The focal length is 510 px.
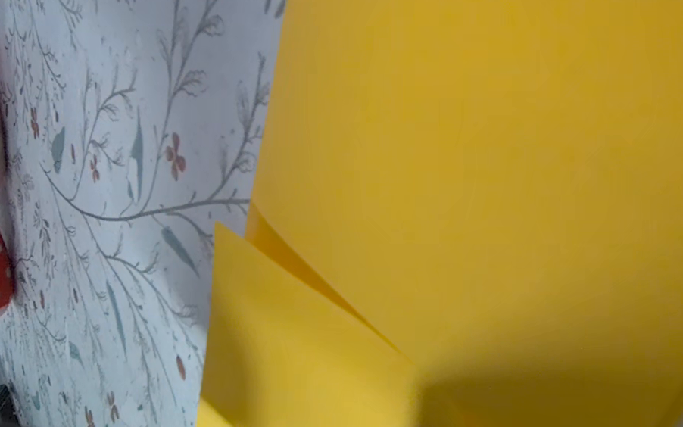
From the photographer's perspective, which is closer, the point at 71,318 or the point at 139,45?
the point at 139,45

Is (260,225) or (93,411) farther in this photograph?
(93,411)

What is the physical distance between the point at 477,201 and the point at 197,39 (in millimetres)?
107

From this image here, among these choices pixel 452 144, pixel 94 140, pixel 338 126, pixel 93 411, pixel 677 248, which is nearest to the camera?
pixel 677 248

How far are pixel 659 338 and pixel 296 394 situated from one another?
88 millimetres

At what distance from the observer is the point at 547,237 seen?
73 millimetres

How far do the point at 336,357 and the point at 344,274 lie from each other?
0.018 meters

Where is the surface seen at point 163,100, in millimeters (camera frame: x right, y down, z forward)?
(-58, -36, 178)

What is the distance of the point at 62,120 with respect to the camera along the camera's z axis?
10.76 inches

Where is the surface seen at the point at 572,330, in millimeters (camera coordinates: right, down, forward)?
(34, 16, 72)

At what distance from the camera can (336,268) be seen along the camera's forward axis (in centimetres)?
11.3

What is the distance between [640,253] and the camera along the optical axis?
0.207ft

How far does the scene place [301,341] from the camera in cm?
12.5

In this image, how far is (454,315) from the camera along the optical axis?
0.089 metres

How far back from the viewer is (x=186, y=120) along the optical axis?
0.543 feet

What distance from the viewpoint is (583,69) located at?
2.53 inches

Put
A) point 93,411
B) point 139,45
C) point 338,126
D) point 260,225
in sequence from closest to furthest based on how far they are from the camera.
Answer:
point 338,126
point 260,225
point 139,45
point 93,411

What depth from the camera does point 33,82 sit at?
1.028 ft

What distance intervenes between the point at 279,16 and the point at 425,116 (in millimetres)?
52

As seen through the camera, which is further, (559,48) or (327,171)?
(327,171)

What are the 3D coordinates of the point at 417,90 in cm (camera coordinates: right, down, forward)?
(1.4, -2.0, 8.7)

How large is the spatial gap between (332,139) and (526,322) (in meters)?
0.053

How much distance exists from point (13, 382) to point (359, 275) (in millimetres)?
455
